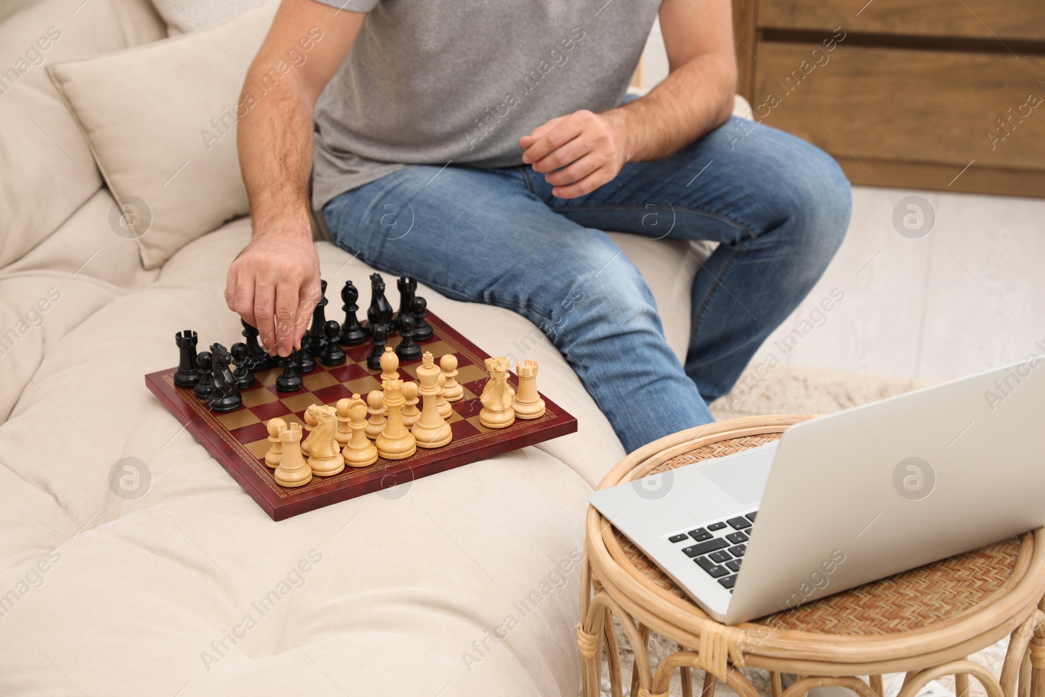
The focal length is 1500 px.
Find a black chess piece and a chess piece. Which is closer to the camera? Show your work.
Black chess piece: at (317, 325), depth ≈ 144.3 cm
Chess piece: at (430, 409), depth ≈ 130.1 cm
Depths: 130.1 < 144.3
Answer: chess piece
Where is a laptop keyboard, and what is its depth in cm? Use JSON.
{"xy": [718, 547], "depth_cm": 113.2}
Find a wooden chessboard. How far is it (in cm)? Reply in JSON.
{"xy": [330, 388], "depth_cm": 139.2}
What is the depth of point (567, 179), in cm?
151.1
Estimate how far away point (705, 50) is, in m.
1.79
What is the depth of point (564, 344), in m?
1.54
